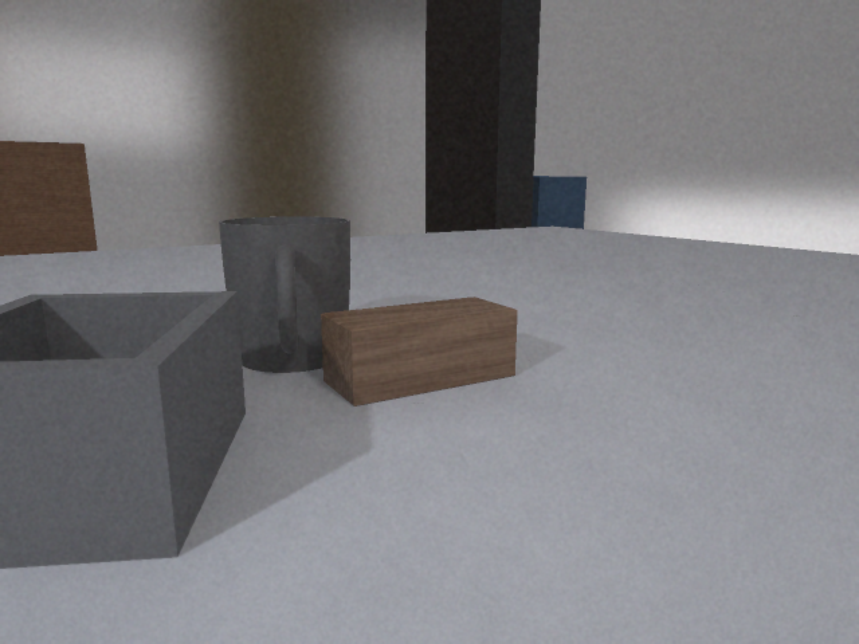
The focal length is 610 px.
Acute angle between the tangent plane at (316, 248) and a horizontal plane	89°
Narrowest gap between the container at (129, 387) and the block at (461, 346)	2 inches
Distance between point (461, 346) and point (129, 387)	7 inches
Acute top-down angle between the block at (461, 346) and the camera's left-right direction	30°
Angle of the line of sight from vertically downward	77°
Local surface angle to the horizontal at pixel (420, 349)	90°
